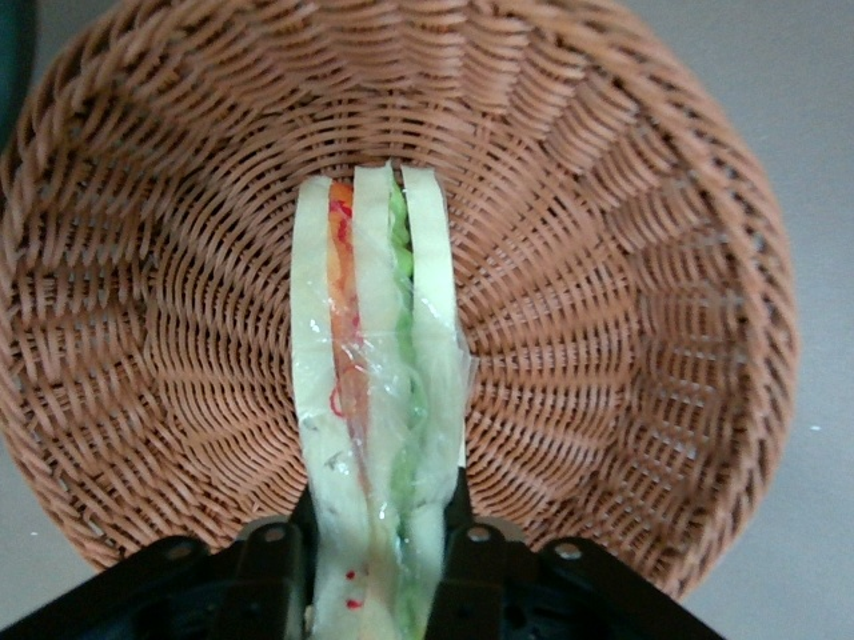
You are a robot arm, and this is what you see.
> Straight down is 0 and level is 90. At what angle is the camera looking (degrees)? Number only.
18
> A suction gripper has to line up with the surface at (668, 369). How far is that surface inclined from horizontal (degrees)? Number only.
67
